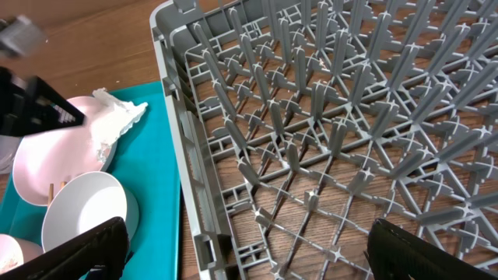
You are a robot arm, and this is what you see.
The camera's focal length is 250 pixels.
Input: On the image's horizontal axis, does the grey dish rack at column 341, row 82 fall left or right of the teal tray at column 144, row 168? Answer in JSON.
Output: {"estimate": "right"}
Input: Would the gripper's fingertips stop short of the teal tray at column 144, row 168 on a forward move of 50 cm? Answer in JSON.
Output: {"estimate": false}
Input: Is advancing the gripper 50 cm too little to take its fingertips up to the grey dish rack at column 341, row 82? Answer in JSON.
Output: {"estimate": false}
